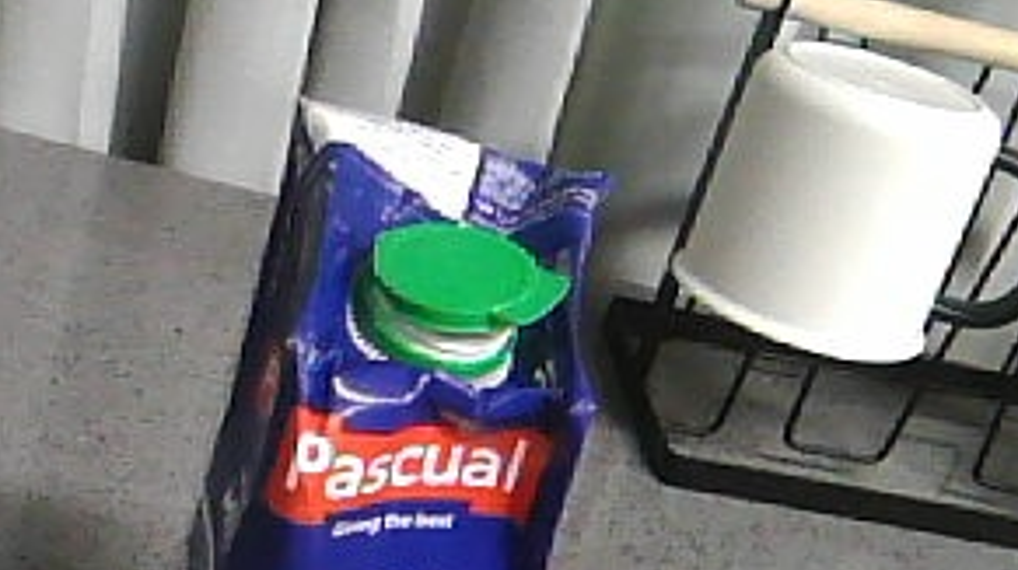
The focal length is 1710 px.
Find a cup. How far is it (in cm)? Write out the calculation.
Pixel: (855, 159)
Endpoints: (831, 355), (942, 79)
Apparent size = sqrt((942 - 831)**2 + (355 - 79)**2) = 297 px
Physical size ~ 10.4 cm
Distance from the camera = focal length * physical size / apparent size = 1710 * 10.4 / 297 = 59.9 cm
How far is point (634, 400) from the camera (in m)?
0.699
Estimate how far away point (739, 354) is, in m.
0.752
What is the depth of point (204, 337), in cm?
65.9
